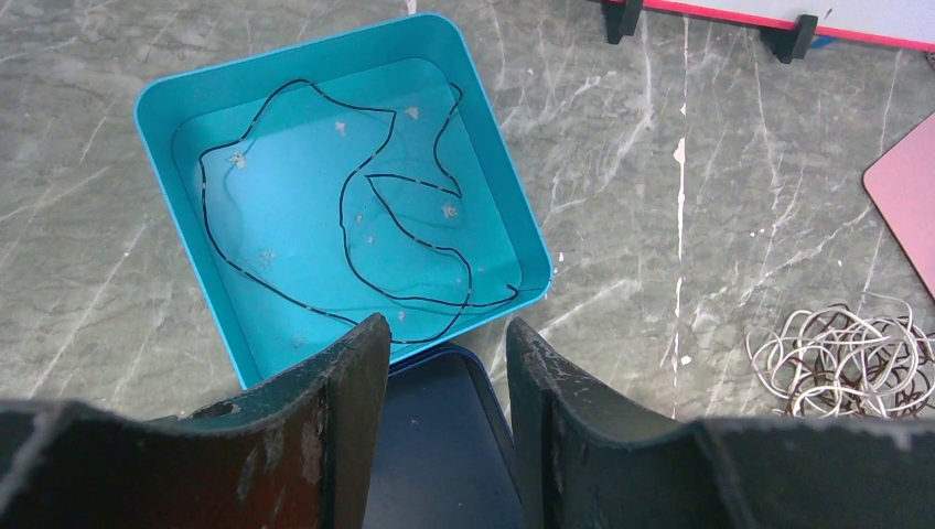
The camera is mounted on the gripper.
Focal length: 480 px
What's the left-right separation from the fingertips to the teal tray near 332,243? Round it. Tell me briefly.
From here, 0.08 m left.
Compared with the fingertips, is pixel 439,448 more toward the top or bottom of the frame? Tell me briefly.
Pixel 439,448 is nearer the bottom of the frame than the fingertips.
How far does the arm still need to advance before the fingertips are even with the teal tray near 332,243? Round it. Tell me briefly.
Close to 0.13 m.
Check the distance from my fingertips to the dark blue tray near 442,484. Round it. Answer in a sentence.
Distance is 0.21 m.
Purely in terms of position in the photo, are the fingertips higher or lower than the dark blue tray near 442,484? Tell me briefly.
The fingertips are higher in the photo.
